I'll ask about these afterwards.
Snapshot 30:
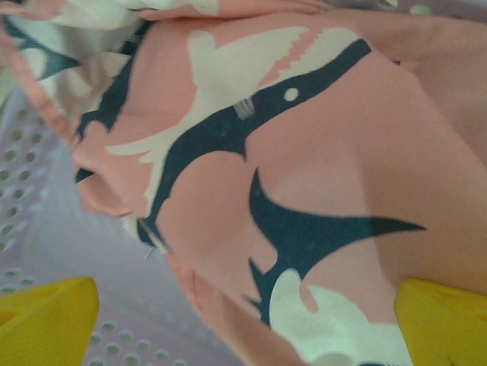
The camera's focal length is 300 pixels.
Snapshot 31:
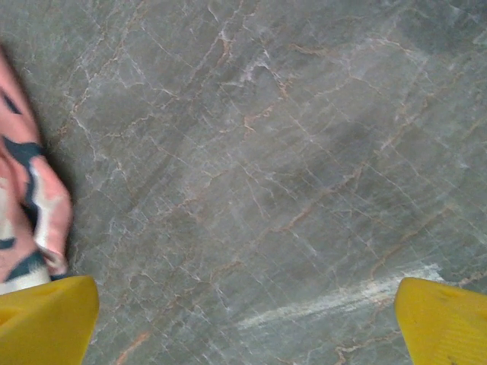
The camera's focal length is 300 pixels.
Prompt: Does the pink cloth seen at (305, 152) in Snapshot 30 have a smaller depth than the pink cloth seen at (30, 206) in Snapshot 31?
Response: Yes

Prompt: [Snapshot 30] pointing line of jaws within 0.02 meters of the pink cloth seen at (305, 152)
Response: No

